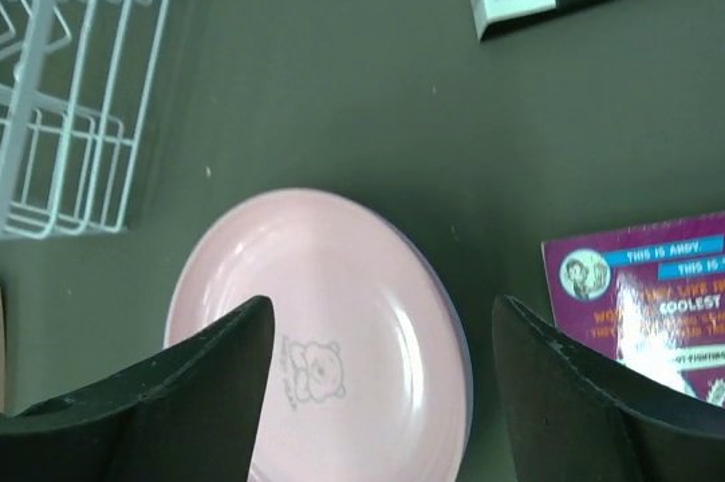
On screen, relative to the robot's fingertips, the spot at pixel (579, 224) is higher.
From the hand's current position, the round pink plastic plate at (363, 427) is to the left.
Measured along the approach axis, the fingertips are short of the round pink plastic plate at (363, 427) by 1 inch.
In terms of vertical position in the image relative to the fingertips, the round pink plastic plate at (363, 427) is further down.
